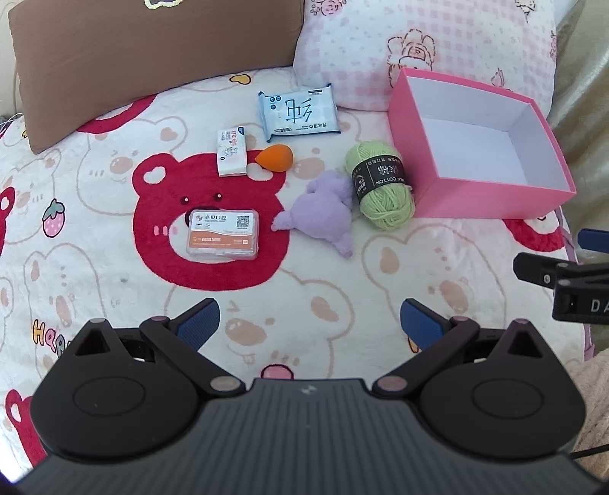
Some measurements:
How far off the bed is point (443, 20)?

168mm

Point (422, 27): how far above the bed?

148mm

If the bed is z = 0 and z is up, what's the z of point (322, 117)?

22mm

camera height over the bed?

337mm

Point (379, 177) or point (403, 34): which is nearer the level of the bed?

point (379, 177)

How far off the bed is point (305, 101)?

41mm

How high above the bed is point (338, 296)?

0mm

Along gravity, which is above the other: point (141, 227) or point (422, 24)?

point (422, 24)

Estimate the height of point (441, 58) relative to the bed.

105mm

